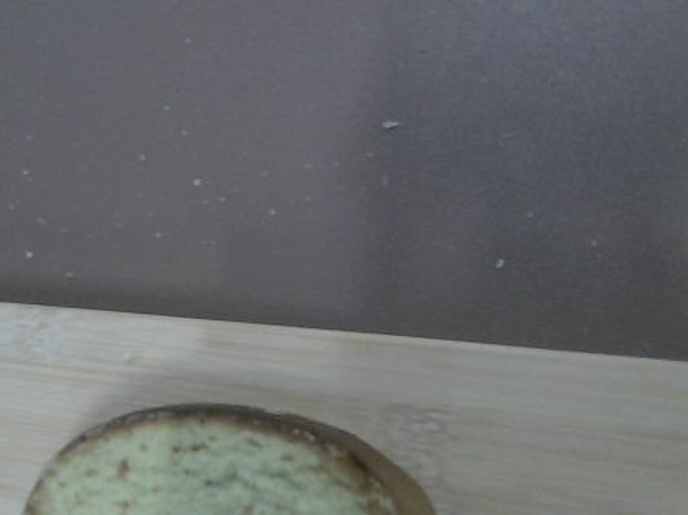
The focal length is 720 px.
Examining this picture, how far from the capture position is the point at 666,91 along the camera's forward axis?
0.650ft

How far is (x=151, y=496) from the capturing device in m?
0.159

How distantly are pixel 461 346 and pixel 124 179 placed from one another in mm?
119

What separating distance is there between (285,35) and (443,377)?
0.383 feet

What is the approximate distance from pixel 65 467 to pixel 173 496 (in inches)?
1.16

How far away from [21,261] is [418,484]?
0.146 meters

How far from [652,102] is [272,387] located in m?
0.126

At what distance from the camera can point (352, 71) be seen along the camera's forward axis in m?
0.219

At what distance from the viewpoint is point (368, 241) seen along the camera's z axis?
0.681 feet

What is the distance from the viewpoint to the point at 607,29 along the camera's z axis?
8.06 inches

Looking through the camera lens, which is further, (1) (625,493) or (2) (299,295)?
(2) (299,295)

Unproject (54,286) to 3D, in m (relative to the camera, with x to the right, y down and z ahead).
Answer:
(-0.092, 0.009, 0.226)

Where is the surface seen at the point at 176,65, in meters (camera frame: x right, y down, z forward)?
(-0.054, -0.062, 0.233)

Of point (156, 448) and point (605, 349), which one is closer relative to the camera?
point (156, 448)

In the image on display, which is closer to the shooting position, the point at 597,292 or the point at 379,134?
the point at 597,292

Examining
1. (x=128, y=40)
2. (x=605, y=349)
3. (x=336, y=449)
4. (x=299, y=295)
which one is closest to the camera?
(x=336, y=449)

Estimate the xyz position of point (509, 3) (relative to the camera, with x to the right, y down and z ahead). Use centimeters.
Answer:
(4.7, -7.2, 21.2)

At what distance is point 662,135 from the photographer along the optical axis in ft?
0.643

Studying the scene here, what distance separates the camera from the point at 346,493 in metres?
0.149

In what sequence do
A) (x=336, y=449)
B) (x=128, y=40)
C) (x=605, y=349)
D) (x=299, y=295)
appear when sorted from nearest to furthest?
1. (x=336, y=449)
2. (x=605, y=349)
3. (x=299, y=295)
4. (x=128, y=40)

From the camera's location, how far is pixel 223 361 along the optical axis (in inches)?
7.63

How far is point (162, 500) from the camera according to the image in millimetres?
158

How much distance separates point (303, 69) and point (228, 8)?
0.113 ft
